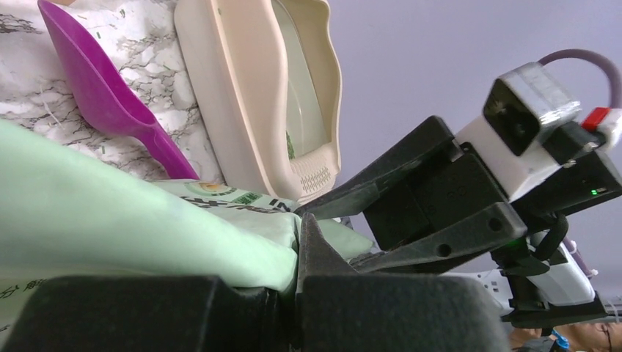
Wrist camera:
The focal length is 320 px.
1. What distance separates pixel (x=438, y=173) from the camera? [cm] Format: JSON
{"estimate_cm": 21.8}
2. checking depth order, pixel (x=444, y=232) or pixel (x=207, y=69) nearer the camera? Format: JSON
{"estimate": "pixel (x=444, y=232)"}
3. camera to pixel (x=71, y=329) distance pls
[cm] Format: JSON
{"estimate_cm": 3.1}
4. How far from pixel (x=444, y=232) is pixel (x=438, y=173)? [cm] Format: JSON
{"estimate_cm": 4.6}
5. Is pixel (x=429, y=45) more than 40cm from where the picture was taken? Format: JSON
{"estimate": true}
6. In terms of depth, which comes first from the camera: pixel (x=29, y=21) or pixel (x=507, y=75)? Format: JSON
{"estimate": "pixel (x=507, y=75)"}
